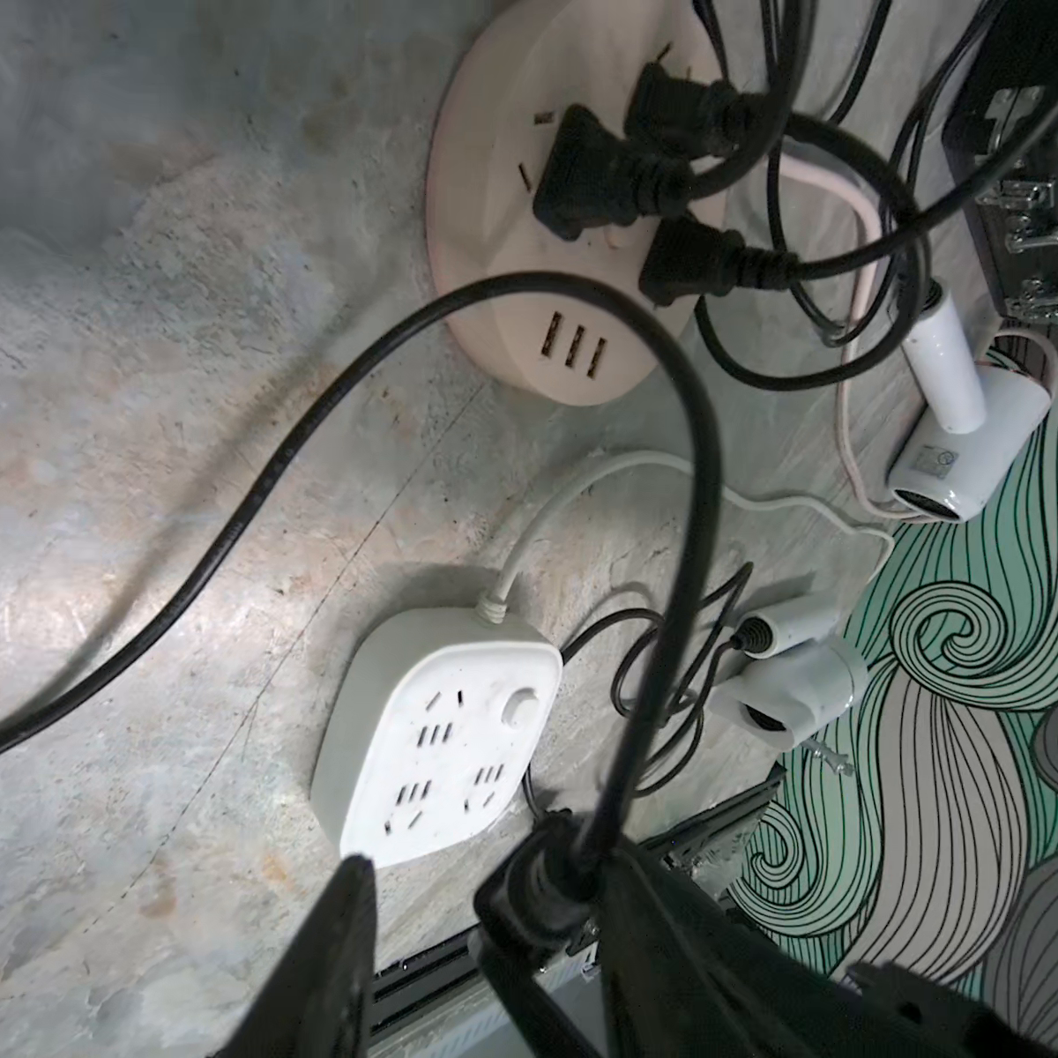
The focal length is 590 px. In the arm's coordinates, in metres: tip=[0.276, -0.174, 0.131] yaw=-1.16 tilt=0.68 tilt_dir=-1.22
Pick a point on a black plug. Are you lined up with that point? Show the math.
Black plug: pixel (610, 182)
Spot straight below the gripper: (231, 557)
Error right in the picture ≈ 0.093 m
Error up in the picture ≈ 0.091 m
Picture right, in the arm's axes = (cos(yaw), sin(yaw)) = (cos(-1.16), sin(-1.16)) = (0.399, -0.917)
Picture up, in the arm's axes = (-sin(yaw), cos(yaw)) = (0.917, 0.399)
Move = error right × picture right + error up × picture up = 0.093 × (0.399, -0.917) + 0.091 × (0.917, 0.399) = (0.121, -0.049) m
Goal = tip + move = (0.276, -0.174) + (0.121, -0.049) = (0.397, -0.223) m
Length of the move = √(0.121² + (-0.049)²) = 0.131 m
Lined up (within 0.02 m)? 0.131 ≥ 0.02, so no
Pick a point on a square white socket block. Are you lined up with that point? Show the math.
Square white socket block: pixel (451, 685)
Spot straight below the gripper: (231, 557)
Error right in the picture ≈ 0.058 m
Error up in the picture ≈ -0.060 m
Picture right, in the arm's axes = (cos(yaw), sin(yaw)) = (cos(-1.16), sin(-1.16)) = (0.399, -0.917)
Picture up, in the arm's axes = (-sin(yaw), cos(yaw)) = (0.917, 0.399)
Move = error right × picture right + error up × picture up = 0.058 × (0.399, -0.917) + (-0.060) × (0.917, 0.399) = (-0.032, -0.077) m
Goal = tip + move = (0.276, -0.174) + (-0.032, -0.077) = (0.244, -0.251) m
Length of the move = √((-0.032)² + (-0.077)²) = 0.083 m
Lined up (within 0.02 m)? 0.083 ≥ 0.02, so no
